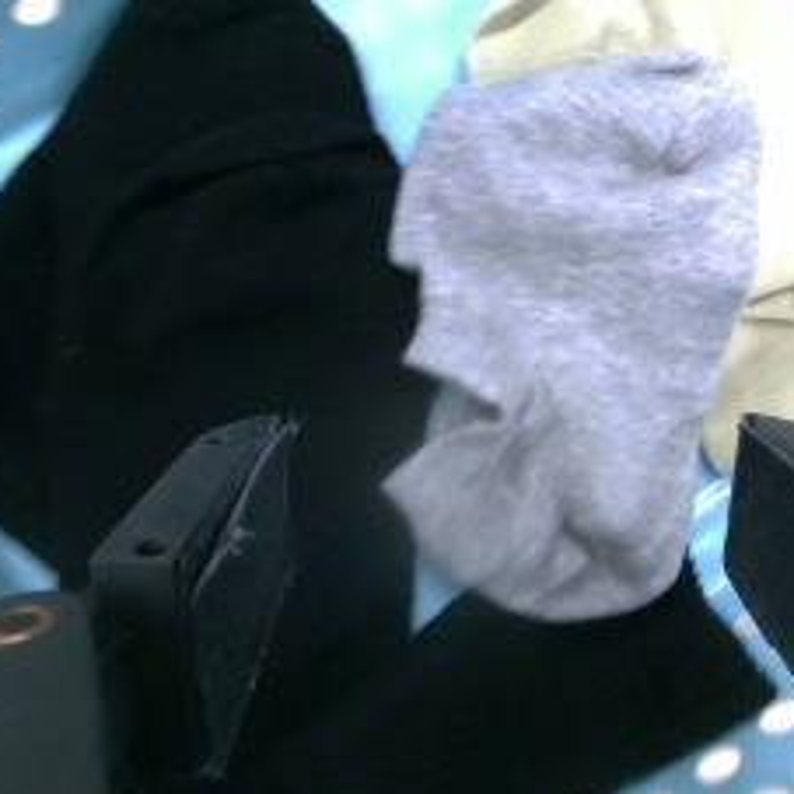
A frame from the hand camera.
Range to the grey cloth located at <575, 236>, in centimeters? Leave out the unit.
16.3
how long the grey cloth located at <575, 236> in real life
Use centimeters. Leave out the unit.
11.9
